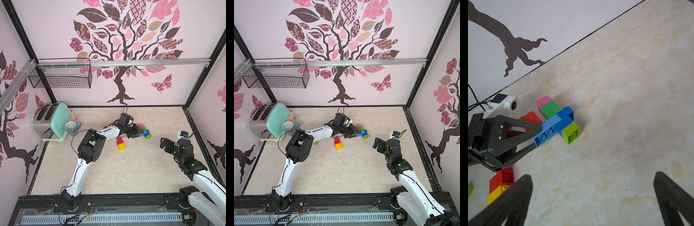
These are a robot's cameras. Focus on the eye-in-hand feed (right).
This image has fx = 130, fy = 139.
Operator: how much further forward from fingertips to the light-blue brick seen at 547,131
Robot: 14.6 centimetres.
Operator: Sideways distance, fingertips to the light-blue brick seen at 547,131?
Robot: Left by 9.4 centimetres.
